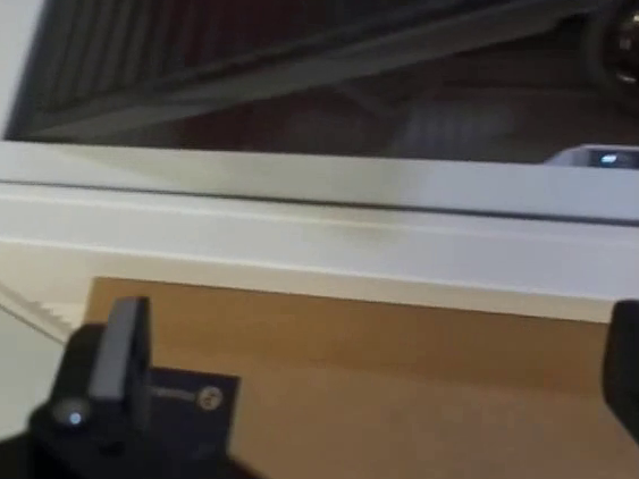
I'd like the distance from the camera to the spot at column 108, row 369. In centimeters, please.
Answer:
12.7 centimeters
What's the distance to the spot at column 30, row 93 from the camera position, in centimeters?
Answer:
27.6 centimeters
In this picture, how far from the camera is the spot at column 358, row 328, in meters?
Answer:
0.265 meters
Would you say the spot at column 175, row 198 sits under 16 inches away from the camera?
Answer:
yes
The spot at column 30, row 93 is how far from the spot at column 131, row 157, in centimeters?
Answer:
4.4 centimeters
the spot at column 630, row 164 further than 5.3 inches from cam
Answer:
yes
